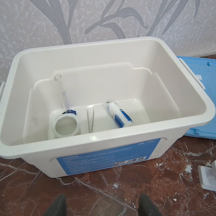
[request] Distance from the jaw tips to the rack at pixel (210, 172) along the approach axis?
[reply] approx. 172 millimetres
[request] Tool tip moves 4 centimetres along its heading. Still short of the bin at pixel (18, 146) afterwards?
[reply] yes
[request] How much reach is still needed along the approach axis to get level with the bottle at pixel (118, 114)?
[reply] approx. 298 millimetres
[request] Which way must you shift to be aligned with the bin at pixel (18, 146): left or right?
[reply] left
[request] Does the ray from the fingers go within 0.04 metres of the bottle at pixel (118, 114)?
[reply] no
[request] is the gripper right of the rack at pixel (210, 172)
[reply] no
